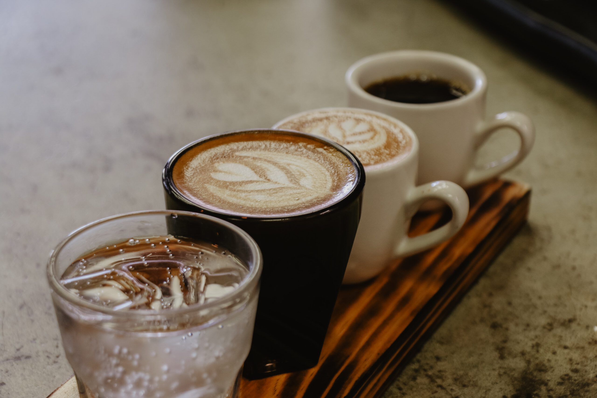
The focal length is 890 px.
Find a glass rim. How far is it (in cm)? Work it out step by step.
Location: (148, 312)
Edges: (46, 272), (262, 265)
Apparent span = √((262 - 46)² + (272 - 265)²) = 216 px
Physical span ≈ 7.5 cm
Distance = focal length × physical span / apparent span = 890 × 7.5 / 216 = 30.9 cm
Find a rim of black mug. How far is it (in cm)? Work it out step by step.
Location: (264, 218)
Edges: (162, 176), (364, 180)
Apparent span = √((364 - 162)² + (180 - 176)²) = 202 px
Physical span ≈ 8.2 cm
Distance = focal length × physical span / apparent span = 890 × 8.2 / 202 = 36.1 cm
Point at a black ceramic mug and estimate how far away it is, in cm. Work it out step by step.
Location: (279, 227)
Edges: (250, 130), (316, 363)
Apparent span = √((316 - 250)² + (363 - 130)²) = 242 px
Physical span ≈ 10.0 cm
Distance = focal length × physical span / apparent span = 890 × 10.0 / 242 = 36.8 cm
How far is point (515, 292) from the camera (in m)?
0.48
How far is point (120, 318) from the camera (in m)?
0.30
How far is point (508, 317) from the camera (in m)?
0.46
